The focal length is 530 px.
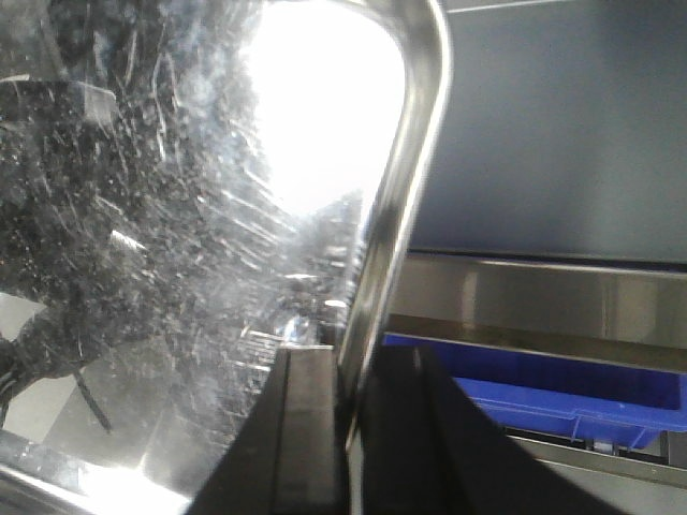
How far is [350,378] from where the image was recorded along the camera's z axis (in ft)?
0.356

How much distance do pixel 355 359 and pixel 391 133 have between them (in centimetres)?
6.1

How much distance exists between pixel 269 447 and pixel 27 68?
0.152m

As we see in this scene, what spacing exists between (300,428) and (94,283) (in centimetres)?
11.4

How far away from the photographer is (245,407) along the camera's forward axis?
0.158 m

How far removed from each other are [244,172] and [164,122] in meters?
0.029

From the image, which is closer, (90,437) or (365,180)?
(365,180)

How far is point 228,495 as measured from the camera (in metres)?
0.068

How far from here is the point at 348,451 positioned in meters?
0.097

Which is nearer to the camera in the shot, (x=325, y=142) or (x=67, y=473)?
(x=325, y=142)

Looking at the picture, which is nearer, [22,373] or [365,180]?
[365,180]

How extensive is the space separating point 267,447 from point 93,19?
140 millimetres

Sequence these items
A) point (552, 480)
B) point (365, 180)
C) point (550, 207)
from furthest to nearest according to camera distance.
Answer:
1. point (550, 207)
2. point (365, 180)
3. point (552, 480)

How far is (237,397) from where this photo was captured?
6.25 inches

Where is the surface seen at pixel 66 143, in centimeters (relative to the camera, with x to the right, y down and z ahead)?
(-8.7, -3.0, 17.0)

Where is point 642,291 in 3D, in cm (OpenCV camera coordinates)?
(15.2, 2.6, 27.6)

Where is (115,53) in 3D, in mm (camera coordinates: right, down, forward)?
(-67, -55, 160)

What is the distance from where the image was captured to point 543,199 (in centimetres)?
31.1

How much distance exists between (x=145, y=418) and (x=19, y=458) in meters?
0.060

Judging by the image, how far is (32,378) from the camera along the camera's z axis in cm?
19.0

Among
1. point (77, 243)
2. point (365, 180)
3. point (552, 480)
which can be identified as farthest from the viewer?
point (77, 243)

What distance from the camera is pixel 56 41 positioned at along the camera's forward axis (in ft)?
0.541

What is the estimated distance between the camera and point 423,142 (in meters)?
0.136
